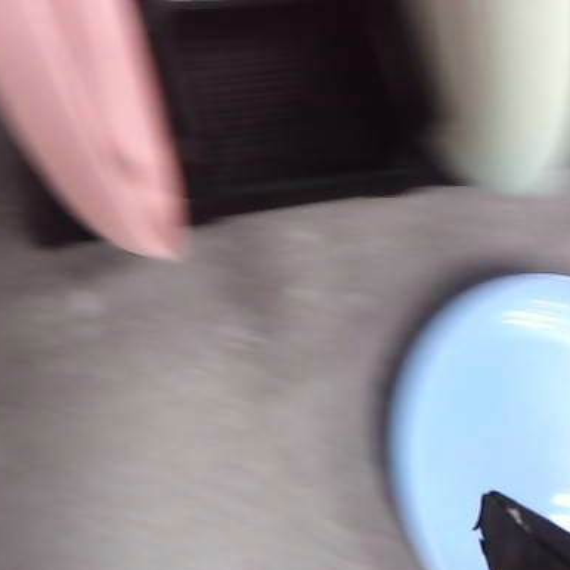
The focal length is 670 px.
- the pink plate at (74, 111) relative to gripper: left: 45 mm / up: 69 mm / forward: 100 mm
